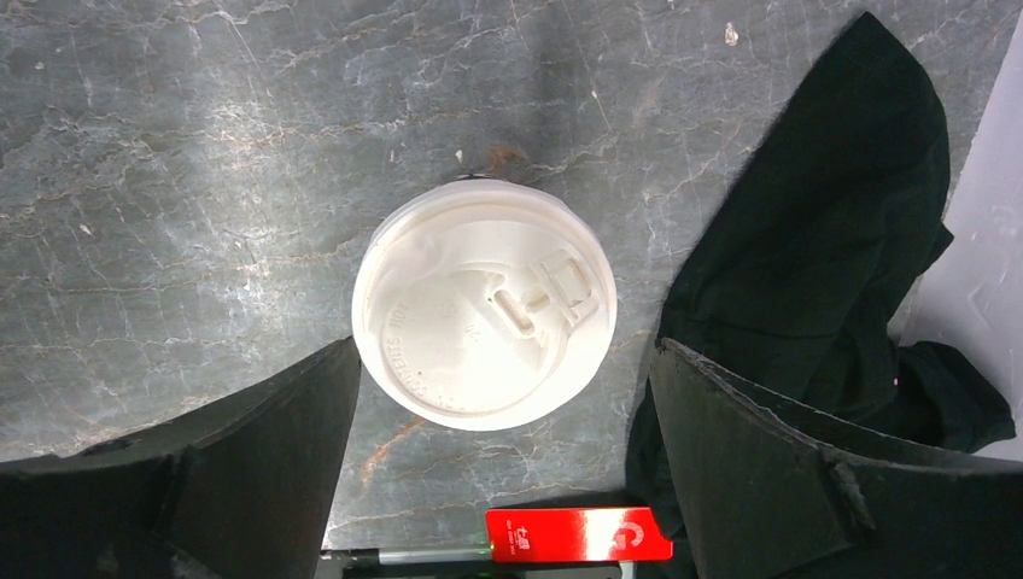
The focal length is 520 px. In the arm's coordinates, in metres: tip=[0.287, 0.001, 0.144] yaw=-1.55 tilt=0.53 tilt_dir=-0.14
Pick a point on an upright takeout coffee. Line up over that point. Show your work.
Upright takeout coffee: pixel (485, 300)
Where the gripper would land: (497, 320)
Gap right in the image ≈ -0.004 m
Gap up in the image ≈ 0.007 m
Image right, in the arm's axes = (cos(yaw), sin(yaw)) = (cos(-1.55), sin(-1.55)) = (0.021, -1.000)
Image up, in the arm's axes = (-sin(yaw), cos(yaw)) = (1.000, 0.021)
Move = gap right × image right + gap up × image up = -0.004 × (0.021, -1.000) + 0.007 × (1.000, 0.021) = (0.007, 0.004) m
New position = tip + move = (0.287, 0.001) + (0.007, 0.004) = (0.294, 0.005) m
Length of the move = √(0.007² + 0.004²) = 0.008 m
Lined up already (within 0.02 m)? 0.008 < 0.02, so yes
